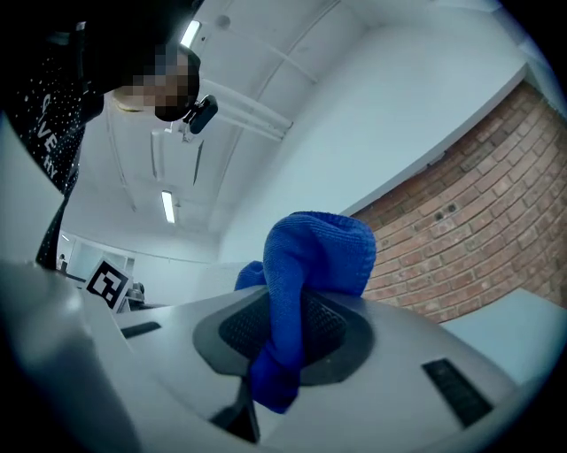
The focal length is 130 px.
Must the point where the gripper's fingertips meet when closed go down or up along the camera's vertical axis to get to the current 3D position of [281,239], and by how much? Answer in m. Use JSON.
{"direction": "up", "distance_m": 0.040}

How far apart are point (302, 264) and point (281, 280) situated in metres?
0.02

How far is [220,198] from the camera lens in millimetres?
2943

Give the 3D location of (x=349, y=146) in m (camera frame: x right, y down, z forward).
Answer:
(0.407, -0.476, 0.732)

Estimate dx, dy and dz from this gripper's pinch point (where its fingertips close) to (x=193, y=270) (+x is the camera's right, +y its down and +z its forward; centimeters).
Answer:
(-270.4, 139.0, 328.2)

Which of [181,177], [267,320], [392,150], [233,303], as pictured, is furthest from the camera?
[181,177]

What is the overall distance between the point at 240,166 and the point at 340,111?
193.8 centimetres

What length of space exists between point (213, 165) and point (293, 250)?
2.76 meters

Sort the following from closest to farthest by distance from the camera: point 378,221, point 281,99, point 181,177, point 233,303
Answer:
point 233,303 → point 378,221 → point 281,99 → point 181,177

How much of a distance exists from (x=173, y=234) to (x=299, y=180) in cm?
435.2

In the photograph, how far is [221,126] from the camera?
169.5 centimetres

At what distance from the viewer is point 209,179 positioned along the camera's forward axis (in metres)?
2.48

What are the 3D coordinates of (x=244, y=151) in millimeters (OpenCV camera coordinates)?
(-688, -1180, 2048)

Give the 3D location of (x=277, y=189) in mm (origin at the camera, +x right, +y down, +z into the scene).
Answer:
(-79, -349, 1429)

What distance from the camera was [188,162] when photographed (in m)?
1.68

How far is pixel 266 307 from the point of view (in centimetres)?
8.9

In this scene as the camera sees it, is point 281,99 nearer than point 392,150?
No

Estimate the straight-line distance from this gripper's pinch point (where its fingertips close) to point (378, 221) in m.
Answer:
0.76

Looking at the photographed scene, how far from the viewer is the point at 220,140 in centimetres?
187.4

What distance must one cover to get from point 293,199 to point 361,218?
22.76 inches

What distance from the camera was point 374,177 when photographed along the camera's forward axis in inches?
22.77

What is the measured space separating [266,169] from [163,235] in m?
3.91

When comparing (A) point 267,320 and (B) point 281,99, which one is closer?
(A) point 267,320

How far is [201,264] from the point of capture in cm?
358.0

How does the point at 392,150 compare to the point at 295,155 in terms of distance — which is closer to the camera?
the point at 392,150

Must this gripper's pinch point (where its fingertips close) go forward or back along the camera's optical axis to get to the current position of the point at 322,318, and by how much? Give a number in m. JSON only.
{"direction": "back", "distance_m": 0.033}

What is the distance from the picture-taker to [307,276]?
0.10 meters
